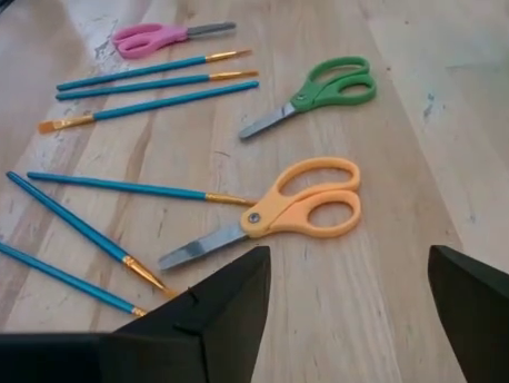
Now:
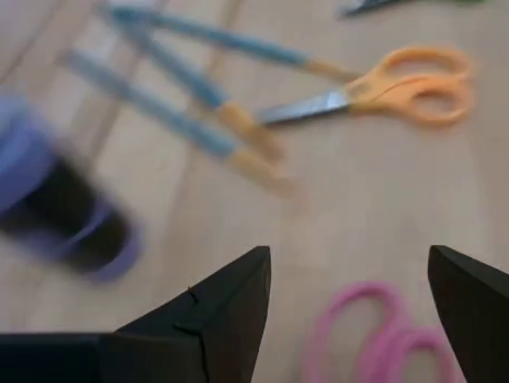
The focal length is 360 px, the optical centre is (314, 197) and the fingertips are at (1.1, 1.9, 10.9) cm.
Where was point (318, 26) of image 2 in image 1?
[218, 158]
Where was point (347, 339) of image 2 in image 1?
out of view
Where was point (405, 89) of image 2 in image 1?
[299, 207]
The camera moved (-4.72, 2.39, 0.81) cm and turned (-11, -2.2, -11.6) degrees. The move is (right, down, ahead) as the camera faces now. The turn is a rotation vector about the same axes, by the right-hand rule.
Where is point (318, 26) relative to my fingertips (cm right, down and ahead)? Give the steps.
Match in image 1: (218, 158)
Lens distortion: small
With the camera's turn undone = (218, 158) rotated by (11, 2.2, 11.6) degrees = (246, 69)
Disparity in x = 246 − 318 = -72 px
Pixels from centre = 246 − 314 = -68 px
Depth = (focal length × move right − pixels from centre × move ahead) ÷ disparity = (360 × (-4.72) − (-68) × 0.81) ÷ (-72) = (-1699.2 − (-55.08)) ÷ (-72) = -1644.12 ÷ (-72) = 22.8 cm
Right of the camera = (x − centre x) × depth ÷ focal length = (318 − 314) × 22.8 ÷ 360 = 0.3 cm
Down from the camera = (y − centre y) × depth ÷ focal length = (26 − 197) × 22.8 ÷ 360 = -10.8 cm
Offset = (right, down, depth) − fingertips = (0.3, -10.8, 22.8) − (1.1, 1.9, 10.9) = (-0.8, -12.7, 11.9) cm
Between the fingers? no
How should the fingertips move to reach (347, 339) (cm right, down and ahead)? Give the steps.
Match in image 1: out of view, so can't triangulate
Depth ≈ 13.7 cm
Right of the camera = (x − centre x) × depth ÷ focal length = (347 − 314) × 13.7 ÷ 360 = 1.3 cm
Down from the camera = (y − centre y) × depth ÷ focal length = (339 − 197) × 13.7 ÷ 360 = 5.4 cm
Offset = (right, down, depth) − fingertips = (1.3, 5.4, 13.7) − (1.1, 1.9, 10.9) = (0.2, 3.5, 2.8) cm
Between the fingers? no
